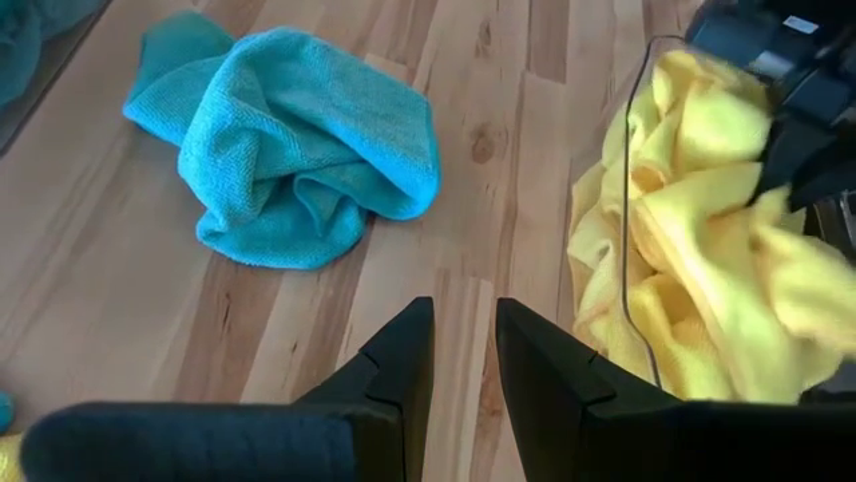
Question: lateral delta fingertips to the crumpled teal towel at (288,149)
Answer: Around 0.091 m to the left.

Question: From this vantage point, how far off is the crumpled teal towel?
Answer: Somewhere near 0.242 m.

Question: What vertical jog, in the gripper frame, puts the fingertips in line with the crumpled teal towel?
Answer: 0.023 m up relative to the gripper axis.

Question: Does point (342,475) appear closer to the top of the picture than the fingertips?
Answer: No.

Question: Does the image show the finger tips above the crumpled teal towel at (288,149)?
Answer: No.

